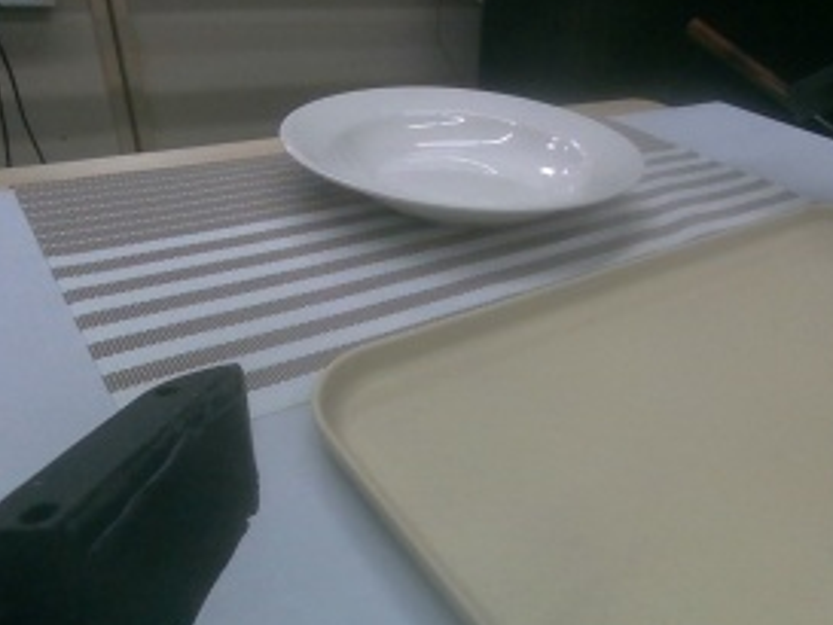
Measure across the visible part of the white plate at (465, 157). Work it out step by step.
Actual span ≈ 20.2 cm
Opposite edges: (283, 142), (642, 170)
Span in pixels = √((642 - 283)² + (170 - 142)²) = 360 px
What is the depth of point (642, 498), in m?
0.213
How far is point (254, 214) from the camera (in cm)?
35.8
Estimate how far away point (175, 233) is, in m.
0.331
